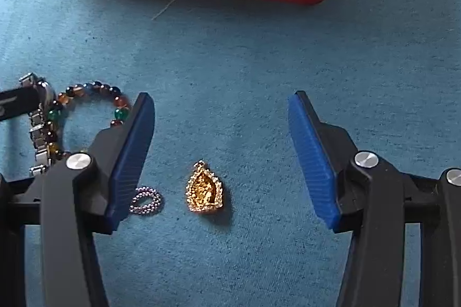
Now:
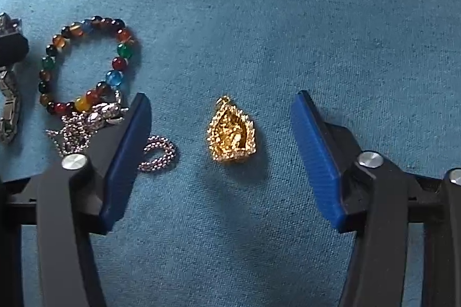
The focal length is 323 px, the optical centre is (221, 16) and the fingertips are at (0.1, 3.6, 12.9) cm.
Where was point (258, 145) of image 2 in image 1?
[225, 201]
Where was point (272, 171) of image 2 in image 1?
[235, 221]
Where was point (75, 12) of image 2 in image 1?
[78, 73]
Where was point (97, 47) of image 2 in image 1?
[97, 107]
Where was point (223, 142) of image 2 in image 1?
[197, 197]
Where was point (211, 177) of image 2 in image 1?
[188, 222]
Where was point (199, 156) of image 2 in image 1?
[179, 205]
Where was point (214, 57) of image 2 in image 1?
[194, 128]
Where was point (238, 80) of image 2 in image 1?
[212, 148]
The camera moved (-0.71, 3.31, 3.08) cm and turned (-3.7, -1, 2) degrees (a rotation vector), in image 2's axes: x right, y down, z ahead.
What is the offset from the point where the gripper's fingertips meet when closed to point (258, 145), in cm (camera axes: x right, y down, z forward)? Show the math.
Same point in image 1: (225, 201)
Lens distortion: too large to triangulate
Depth by eye ≈ 12.1 cm
Right of the camera ≈ 1.5 cm
Down from the camera ≈ 5.1 cm
From the fingertips = (right, down, depth) - fingertips = (1.5, 5.1, 12.1) - (0.1, 3.6, 12.9) = (1.4, 1.5, -0.8) cm
Would the fingertips close on that exact spot? maybe
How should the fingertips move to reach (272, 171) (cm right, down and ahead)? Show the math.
Same point in image 1: (235, 221)
Lens distortion: too large to triangulate
Depth by eye ≈ 11.4 cm
Right of the camera ≈ 2.0 cm
Down from the camera ≈ 6.0 cm
From the fingertips = (right, down, depth) - fingertips = (2.0, 6.0, 11.4) - (0.1, 3.6, 12.9) = (1.9, 2.4, -1.5) cm
Would the fingertips close on that exact spot? no
